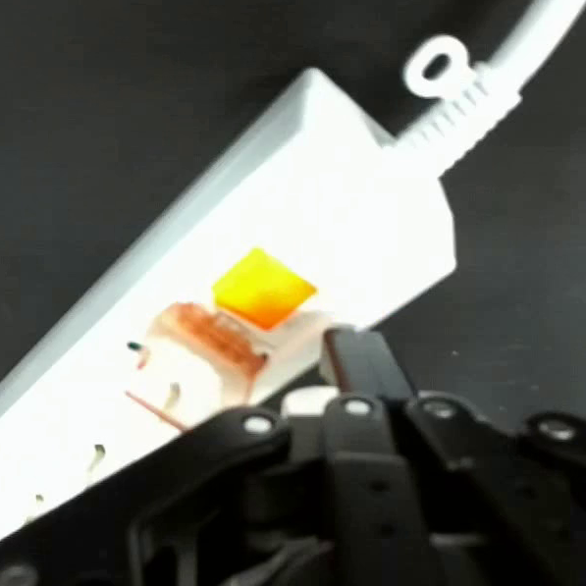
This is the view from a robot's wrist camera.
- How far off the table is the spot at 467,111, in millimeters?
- about 18 mm
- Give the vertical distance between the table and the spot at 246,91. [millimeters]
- about 0 mm
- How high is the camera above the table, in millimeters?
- about 176 mm
